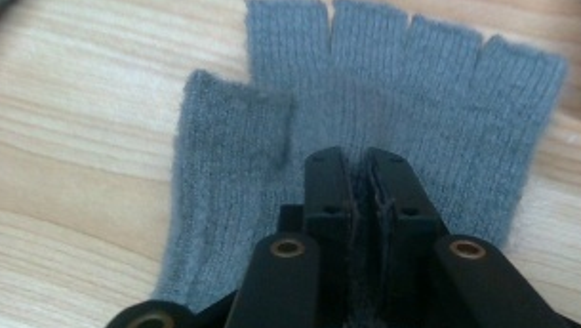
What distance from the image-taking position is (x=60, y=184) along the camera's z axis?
0.138 m

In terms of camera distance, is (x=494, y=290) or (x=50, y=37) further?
(x=50, y=37)

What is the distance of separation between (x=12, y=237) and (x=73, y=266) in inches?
0.90

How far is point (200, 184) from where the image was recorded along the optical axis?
10.5 cm

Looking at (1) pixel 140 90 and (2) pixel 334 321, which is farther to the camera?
(1) pixel 140 90

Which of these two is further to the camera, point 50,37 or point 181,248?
point 50,37

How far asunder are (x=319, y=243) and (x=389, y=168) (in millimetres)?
25

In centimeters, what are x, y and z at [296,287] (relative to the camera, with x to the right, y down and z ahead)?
(0.1, 1.9, 6.3)

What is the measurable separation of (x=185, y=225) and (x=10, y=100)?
94 millimetres

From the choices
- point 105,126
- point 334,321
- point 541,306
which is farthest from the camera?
point 105,126

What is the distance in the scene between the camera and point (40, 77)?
0.500 ft

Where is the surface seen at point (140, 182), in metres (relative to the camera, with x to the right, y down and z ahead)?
(-0.049, 0.006, 0.136)

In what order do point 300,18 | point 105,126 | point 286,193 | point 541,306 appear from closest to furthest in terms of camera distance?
point 541,306, point 286,193, point 300,18, point 105,126

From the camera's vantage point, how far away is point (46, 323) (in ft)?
0.402

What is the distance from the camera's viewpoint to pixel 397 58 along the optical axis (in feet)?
0.378

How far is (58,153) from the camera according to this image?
0.464 ft

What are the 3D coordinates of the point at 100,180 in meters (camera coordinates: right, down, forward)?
(-0.062, 0.005, 0.137)

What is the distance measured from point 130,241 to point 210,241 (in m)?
0.041

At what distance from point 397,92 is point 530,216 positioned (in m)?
0.059

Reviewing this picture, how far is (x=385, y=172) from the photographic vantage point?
89 mm

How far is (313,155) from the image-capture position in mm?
98

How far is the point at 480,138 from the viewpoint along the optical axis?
0.106 m

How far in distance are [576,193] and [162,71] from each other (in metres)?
0.145
